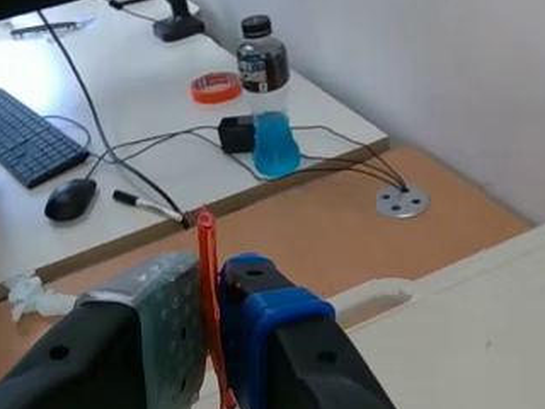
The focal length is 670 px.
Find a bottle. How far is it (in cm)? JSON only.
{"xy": [261, 55], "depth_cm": 87.7}
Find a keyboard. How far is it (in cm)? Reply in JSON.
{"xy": [19, 138], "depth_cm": 116.7}
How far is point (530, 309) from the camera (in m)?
0.422
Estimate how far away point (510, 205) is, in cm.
87.0
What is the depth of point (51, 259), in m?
0.898
